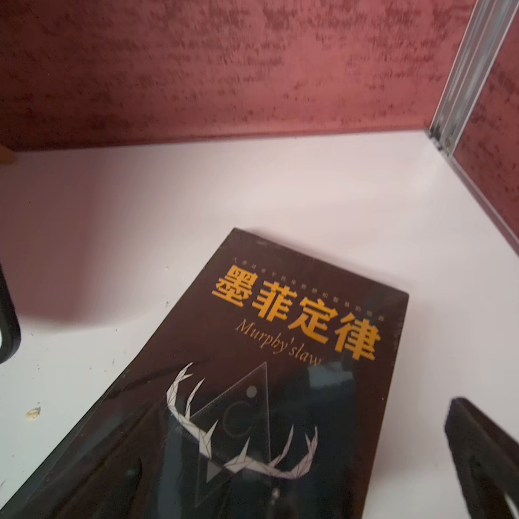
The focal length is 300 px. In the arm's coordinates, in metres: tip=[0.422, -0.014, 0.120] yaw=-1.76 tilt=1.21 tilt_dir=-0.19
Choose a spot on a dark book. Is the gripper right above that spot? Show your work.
Dark book: at (271, 356)
Where the gripper would land: (299, 466)
Offset right in the image: about -0.017 m
Offset up in the image: about 0.052 m
Image right, in the arm's axes = (cos(yaw), sin(yaw)) = (cos(-1.76), sin(-1.76)) = (-0.188, -0.982)
Image up, in the arm's axes = (-sin(yaw), cos(yaw)) = (0.982, -0.188)
Move = offset right * image right + offset up * image up = -0.017 * (-0.188, -0.982) + 0.052 * (0.982, -0.188) = (0.054, 0.007) m
New position = tip + move = (0.422, -0.014) + (0.054, 0.007) = (0.476, -0.007) m
Length of the move = sqrt(0.054^2 + 0.007^2) = 0.054 m
Lined up (within 0.02 m)? 0.054 >= 0.02, so no
